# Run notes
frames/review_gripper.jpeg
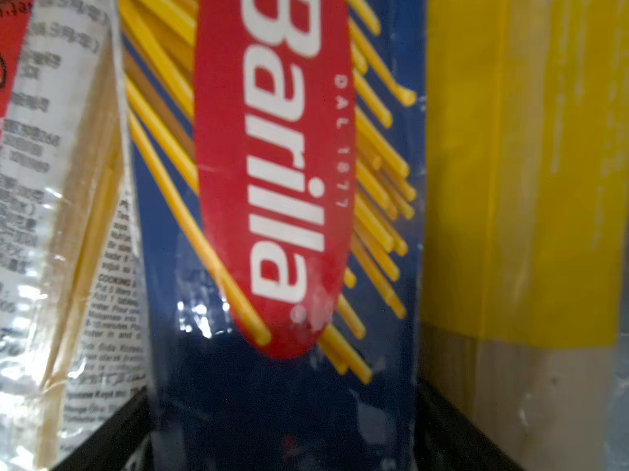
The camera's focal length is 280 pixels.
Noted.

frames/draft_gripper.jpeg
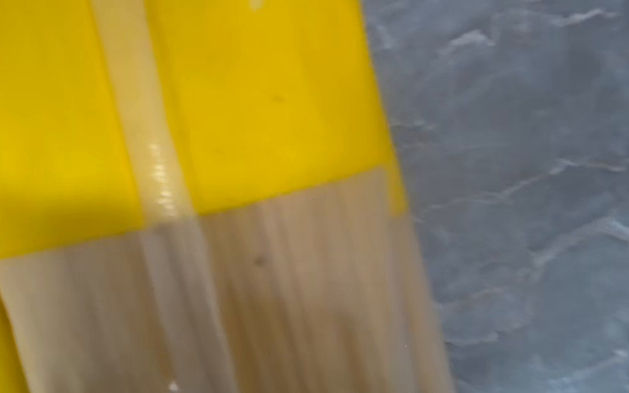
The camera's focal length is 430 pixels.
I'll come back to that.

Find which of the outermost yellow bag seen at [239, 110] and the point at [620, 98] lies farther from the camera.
My answer is the point at [620, 98].
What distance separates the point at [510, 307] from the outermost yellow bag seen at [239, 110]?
The distance is about 10.4 cm.
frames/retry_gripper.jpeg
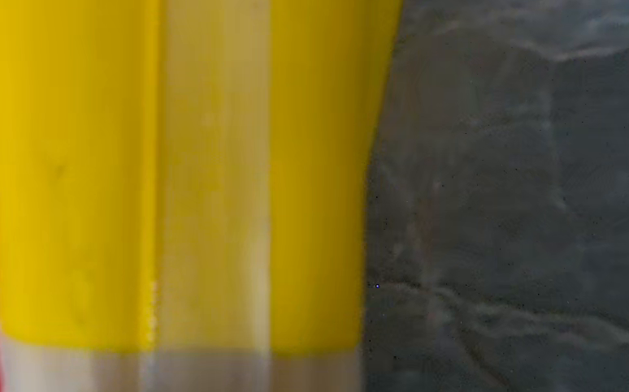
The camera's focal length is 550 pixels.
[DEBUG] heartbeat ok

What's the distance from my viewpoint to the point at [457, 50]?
That's 9.2 cm.
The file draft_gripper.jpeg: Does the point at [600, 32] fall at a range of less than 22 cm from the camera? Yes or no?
Yes
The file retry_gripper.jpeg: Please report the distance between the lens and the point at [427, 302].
10.1 cm, roughly.
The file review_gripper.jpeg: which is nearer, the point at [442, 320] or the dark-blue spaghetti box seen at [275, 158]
Going with the dark-blue spaghetti box seen at [275, 158].
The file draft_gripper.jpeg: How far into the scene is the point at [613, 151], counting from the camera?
About 13.5 cm from the camera.
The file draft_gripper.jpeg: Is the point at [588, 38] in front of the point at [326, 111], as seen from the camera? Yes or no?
No
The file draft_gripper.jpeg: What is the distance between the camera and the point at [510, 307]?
Approximately 13.5 cm.
